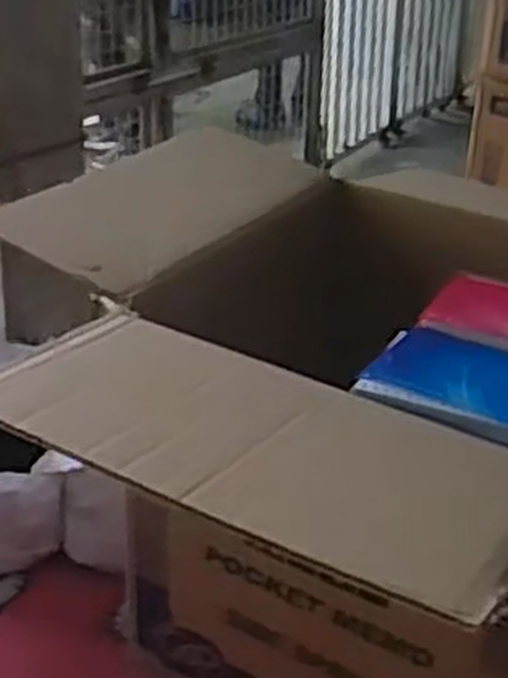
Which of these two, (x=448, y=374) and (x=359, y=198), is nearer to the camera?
(x=448, y=374)

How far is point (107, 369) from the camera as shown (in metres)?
0.559

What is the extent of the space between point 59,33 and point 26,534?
1.606 meters

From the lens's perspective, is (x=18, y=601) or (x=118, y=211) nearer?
(x=118, y=211)

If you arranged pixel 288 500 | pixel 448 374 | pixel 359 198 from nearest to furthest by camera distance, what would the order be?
pixel 288 500 < pixel 448 374 < pixel 359 198

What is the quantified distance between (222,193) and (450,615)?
0.422 metres

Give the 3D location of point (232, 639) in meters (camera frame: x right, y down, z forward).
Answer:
(-0.014, 0.197, 0.716)

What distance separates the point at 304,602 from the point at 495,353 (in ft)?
0.647

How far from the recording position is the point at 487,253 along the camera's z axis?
774mm

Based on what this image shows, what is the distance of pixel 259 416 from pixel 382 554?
112 millimetres

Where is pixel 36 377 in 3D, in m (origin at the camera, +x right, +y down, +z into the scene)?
(-0.114, 0.019, 0.553)

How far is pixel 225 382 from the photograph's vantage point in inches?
21.80

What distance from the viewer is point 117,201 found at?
0.714m

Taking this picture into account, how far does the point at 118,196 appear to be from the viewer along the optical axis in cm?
71.8

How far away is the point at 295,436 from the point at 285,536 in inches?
3.10

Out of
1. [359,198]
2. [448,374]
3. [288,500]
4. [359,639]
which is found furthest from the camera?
[359,198]

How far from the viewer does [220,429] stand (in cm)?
50.9

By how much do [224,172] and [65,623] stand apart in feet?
1.218

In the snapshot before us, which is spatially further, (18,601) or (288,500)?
(18,601)

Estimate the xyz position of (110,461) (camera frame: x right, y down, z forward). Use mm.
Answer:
(-66, 55, 489)

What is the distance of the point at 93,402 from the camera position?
0.530m

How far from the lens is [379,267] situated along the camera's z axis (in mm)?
837

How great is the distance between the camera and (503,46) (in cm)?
175.1
